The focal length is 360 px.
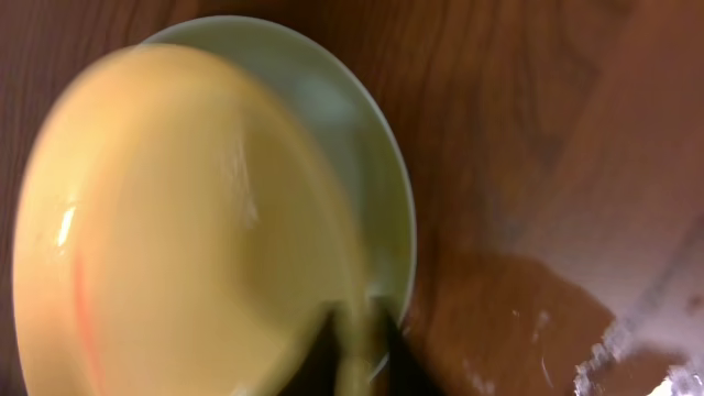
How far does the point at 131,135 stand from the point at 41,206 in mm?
52

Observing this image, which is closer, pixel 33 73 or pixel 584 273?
pixel 584 273

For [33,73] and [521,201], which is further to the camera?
[33,73]

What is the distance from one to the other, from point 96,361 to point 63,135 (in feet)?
0.320

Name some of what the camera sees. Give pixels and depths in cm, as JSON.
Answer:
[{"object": "pale plate", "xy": [376, 165], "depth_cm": 13.9}]

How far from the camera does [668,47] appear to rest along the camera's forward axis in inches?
4.62

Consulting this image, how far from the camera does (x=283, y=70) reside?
14.6 centimetres

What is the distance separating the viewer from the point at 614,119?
122 mm

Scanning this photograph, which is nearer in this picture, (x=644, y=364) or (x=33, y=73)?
(x=644, y=364)

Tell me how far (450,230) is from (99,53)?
21.7cm

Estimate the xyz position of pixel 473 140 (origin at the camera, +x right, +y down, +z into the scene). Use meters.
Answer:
(0.048, -0.022, 0.138)

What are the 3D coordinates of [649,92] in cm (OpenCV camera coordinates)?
(10.1, -3.5, 11.9)

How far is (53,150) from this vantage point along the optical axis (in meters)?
0.147

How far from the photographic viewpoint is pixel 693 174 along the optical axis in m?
0.115

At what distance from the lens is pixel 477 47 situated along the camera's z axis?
0.137 metres

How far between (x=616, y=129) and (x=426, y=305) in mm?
94

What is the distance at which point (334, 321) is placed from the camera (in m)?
0.079

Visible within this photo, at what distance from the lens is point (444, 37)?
0.462 feet
